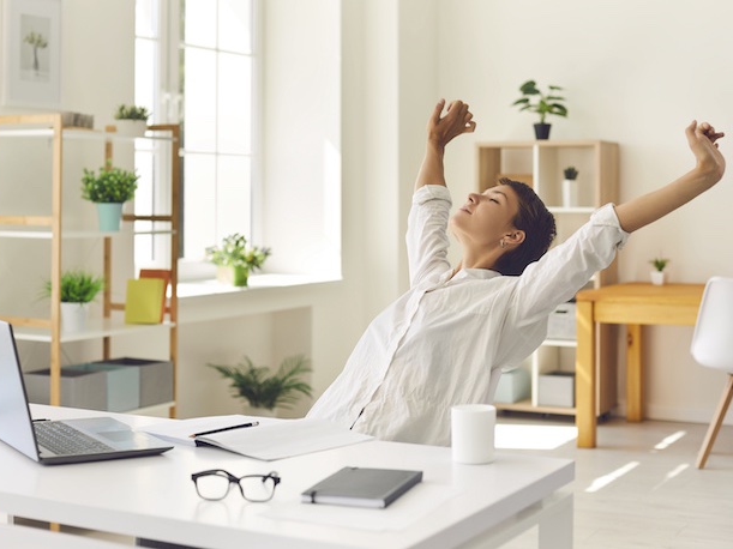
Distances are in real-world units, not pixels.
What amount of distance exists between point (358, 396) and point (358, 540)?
0.95m

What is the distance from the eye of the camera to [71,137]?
13.3 feet

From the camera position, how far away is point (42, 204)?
14.0ft

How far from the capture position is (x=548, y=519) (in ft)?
6.03

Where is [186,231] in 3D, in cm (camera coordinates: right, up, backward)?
(-90, 21, -560)

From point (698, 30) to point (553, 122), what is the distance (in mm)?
907

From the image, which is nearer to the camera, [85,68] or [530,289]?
[530,289]

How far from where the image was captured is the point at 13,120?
12.8 feet

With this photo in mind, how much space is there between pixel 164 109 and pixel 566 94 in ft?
7.43

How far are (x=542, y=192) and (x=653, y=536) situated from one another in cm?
265

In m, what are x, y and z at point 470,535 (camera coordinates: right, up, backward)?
(0.14, -0.36, -1.55)

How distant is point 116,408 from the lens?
13.5 ft

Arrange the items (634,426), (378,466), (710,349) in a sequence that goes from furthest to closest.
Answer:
(634,426) > (710,349) > (378,466)

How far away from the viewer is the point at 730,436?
5529mm

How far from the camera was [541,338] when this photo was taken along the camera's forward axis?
2.39 meters

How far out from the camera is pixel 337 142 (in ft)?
19.9

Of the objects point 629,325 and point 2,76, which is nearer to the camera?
point 2,76

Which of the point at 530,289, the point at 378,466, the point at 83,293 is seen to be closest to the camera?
the point at 378,466

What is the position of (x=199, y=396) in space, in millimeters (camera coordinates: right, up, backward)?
(-808, -590, -5442)

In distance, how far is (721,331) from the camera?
472 centimetres

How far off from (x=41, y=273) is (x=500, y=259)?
2309 mm

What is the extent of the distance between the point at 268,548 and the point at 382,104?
4.95m

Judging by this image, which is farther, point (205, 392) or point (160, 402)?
point (205, 392)
